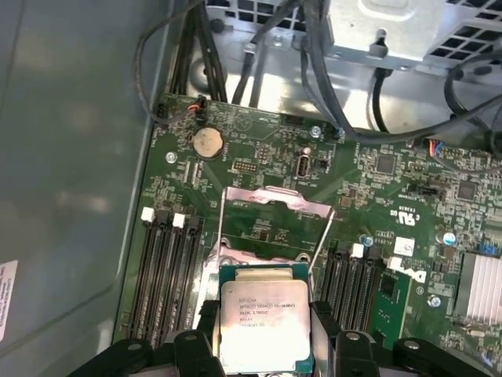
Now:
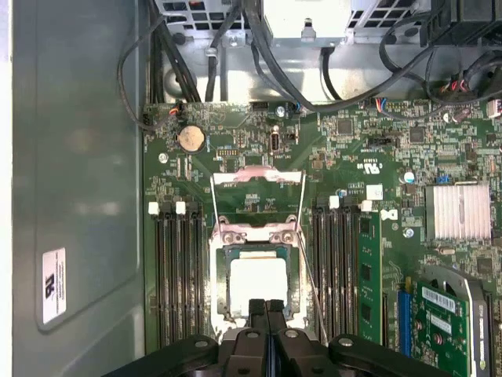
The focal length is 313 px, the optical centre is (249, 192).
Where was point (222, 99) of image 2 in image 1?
[251, 104]
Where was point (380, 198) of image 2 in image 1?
[410, 254]
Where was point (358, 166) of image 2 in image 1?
[391, 212]
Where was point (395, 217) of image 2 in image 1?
[422, 280]
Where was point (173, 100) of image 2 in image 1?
[196, 95]
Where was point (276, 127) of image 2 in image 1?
[307, 149]
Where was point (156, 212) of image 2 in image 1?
[150, 219]
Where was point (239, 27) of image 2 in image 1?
[288, 26]
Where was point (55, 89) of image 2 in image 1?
[45, 55]
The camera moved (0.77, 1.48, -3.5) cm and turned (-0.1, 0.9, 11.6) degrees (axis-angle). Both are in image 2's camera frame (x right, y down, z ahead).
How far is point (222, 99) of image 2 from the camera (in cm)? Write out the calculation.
Same point in image 1: (251, 104)
Lens distortion: small
Corrected for the turn = (251, 104) rotated by (0.1, -0.9, -11.6) degrees = (228, 105)
Parallax in x = 228 − 222 = 6 px, too small to triangulate
Depth by eye ≈ 26.6 cm
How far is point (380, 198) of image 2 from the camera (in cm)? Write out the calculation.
Same point in image 1: (410, 254)
Lens distortion: small
Corrected for the turn = (410, 254) rotated by (0.1, -0.9, -11.6) degrees = (413, 220)
Parallax in x = 413 − 380 = 33 px
Pixels from centre = 413 − 249 = 164 px
Depth = (focal length × move right − pixels from centre × move ahead) / parallax = (313 × 0.77 − 164 × (-3.5)) / 33 = (241.01 − (-574)) / 33 = 815.01 / 33 = 24.7 cm
